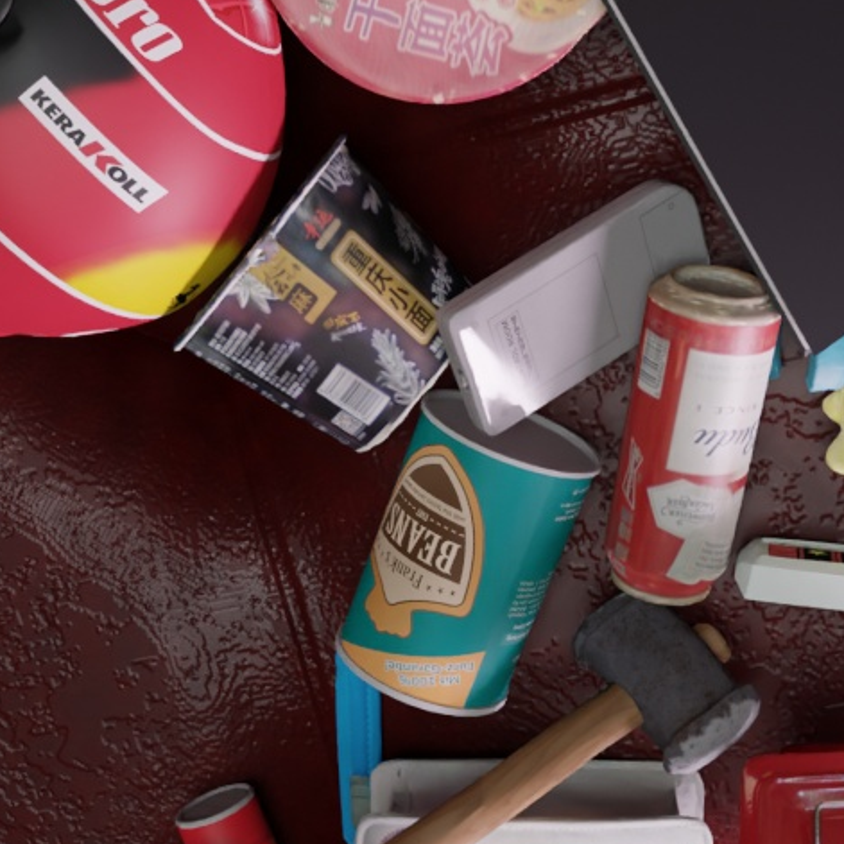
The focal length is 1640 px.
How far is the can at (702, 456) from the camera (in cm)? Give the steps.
Edge pixels: (724, 267), (655, 603)
Physical size parallel to the image plane ~ 17.6 cm
Size in pixels = sqrt((724 - 655)**2 + (603 - 267)**2) = 343 px
Distance = focal length * physical size / size in pixels = 1640 * 17.6 / 343 = 84.2 cm
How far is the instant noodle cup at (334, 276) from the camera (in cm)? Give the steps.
Edge pixels: (346, 140), (179, 351)
Physical size parallel to the image plane ~ 13.7 cm
Size in pixels = sqrt((346 - 179)**2 + (351 - 140)**2) = 269 px
Distance = focal length * physical size / size in pixels = 1640 * 13.7 / 269 = 83.5 cm
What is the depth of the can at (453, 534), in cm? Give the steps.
Edge pixels: (529, 416), (423, 710)
Physical size parallel to the image plane ~ 16.6 cm
Size in pixels = sqrt((529 - 423)**2 + (710 - 416)**2) = 313 px
Distance = focal length * physical size / size in pixels = 1640 * 16.6 / 313 = 87.0 cm
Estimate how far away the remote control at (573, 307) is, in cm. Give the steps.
Edge pixels: (455, 377), (702, 223)
Physical size parallel to the image plane ~ 14.5 cm
Size in pixels = sqrt((702 - 455)**2 + (377 - 223)**2) = 291 px
Distance = focal length * physical size / size in pixels = 1640 * 14.5 / 291 = 81.7 cm
